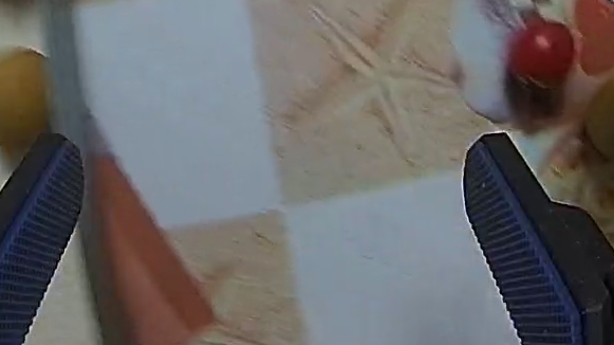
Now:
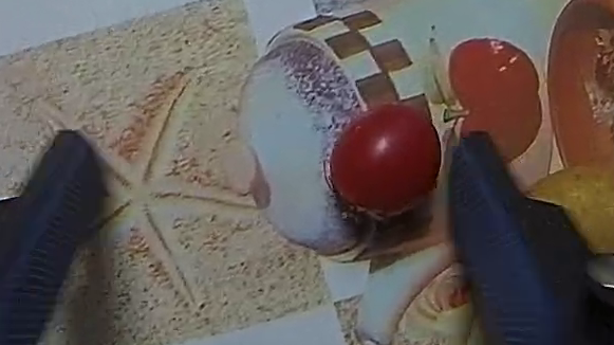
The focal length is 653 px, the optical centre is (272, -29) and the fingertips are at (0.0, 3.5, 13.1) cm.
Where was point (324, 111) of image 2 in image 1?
[499, 26]
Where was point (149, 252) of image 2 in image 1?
[381, 114]
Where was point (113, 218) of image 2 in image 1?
[359, 89]
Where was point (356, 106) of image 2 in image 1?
[518, 24]
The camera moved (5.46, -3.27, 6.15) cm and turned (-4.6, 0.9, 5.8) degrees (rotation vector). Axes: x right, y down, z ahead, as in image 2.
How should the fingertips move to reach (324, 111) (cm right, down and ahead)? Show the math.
Match in image 1: (499, 26)
Lens distortion: too large to triangulate
Depth ≈ 12.5 cm
Right of the camera = (x − centre x) × depth / focal length = (324 − 272) × 12.5 / 653 = 1.0 cm
Down from the camera = (y − centre y) × depth / focal length = (111 − (-29)) × 12.5 / 653 = 2.7 cm
From the fingertips = (right, down, depth) − fingertips = (1.0, 2.7, 12.5) − (0.0, 3.5, 13.1) = (1.0, -0.8, -0.6) cm
Would the fingertips close on that exact spot? yes
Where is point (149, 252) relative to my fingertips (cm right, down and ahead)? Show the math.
Match in image 1: (381, 114)
Lens distortion: noticeable, but triangulation still works here
Corrected for the turn = (381, 114) rotated by (4.6, -0.9, -5.8) degrees = (380, 49)
Shift in x = 380 − 149 = 231 px
Pixels from centre = 380 − 272 = 108 px
Depth = (focal length × move right − pixels from centre × move ahead) / shift = (653 × 5.46 − 108 × 6.15) / 231 = (3565.38 − 664.2) / 231 = 2901.18 / 231 = 12.6 cm
Right of the camera ≈ -2.6 cm
Down from the camera ≈ 5.9 cm
From the fingertips = (right, down, depth) − fingertips = (-2.6, 5.9, 12.6) − (0.0, 3.5, 13.1) = (-2.6, 2.4, -0.5) cm
Would the fingertips close on that exact spot? no
